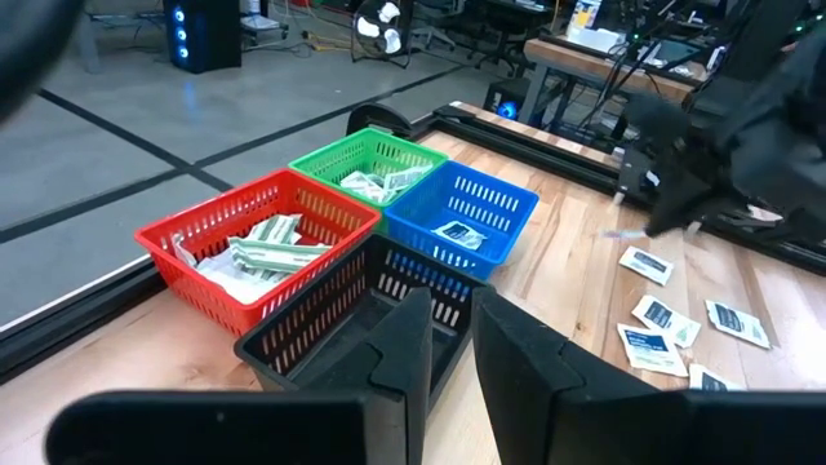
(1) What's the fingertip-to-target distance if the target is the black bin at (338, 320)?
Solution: 229 mm
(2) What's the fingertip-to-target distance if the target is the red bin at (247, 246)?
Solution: 275 mm
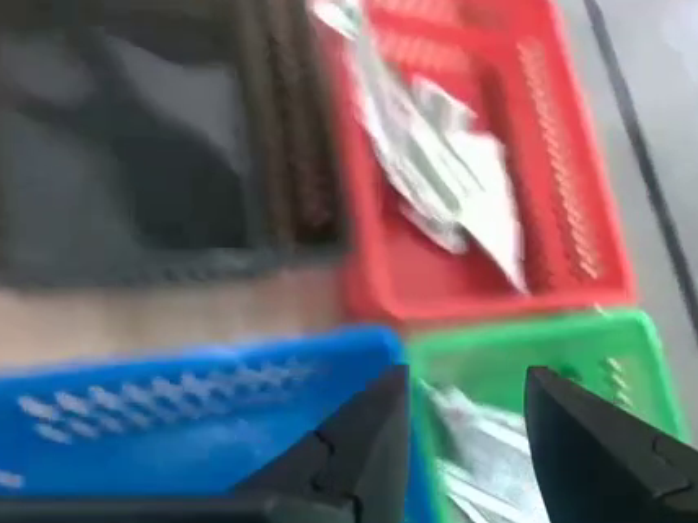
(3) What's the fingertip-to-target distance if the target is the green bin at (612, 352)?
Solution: 132 mm
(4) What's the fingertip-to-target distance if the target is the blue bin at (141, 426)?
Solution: 111 mm
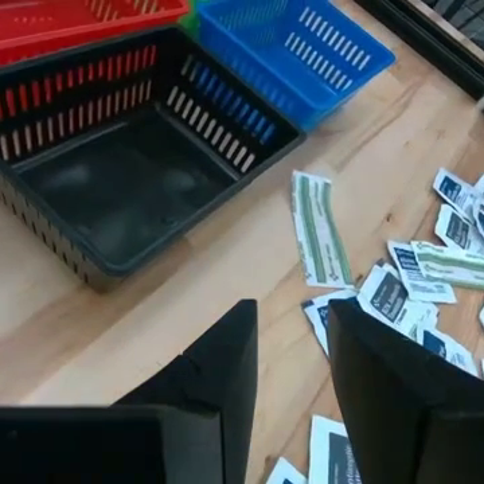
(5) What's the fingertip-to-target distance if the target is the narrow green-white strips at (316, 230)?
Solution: 192 mm
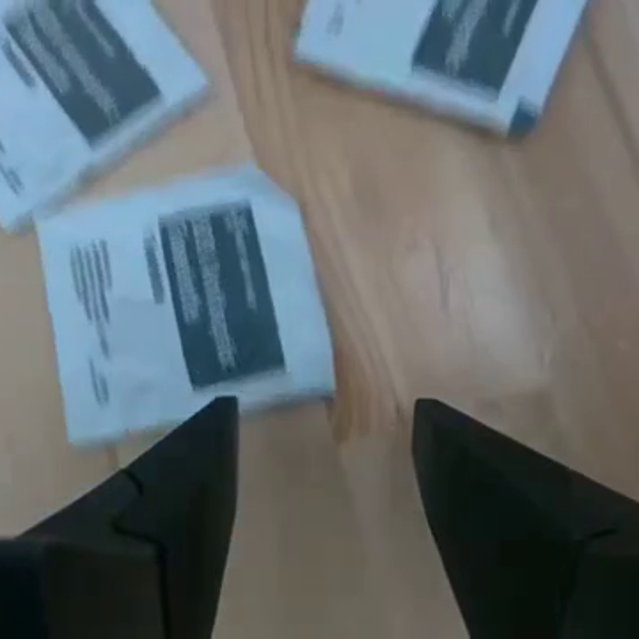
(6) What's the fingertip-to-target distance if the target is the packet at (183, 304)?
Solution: 39 mm
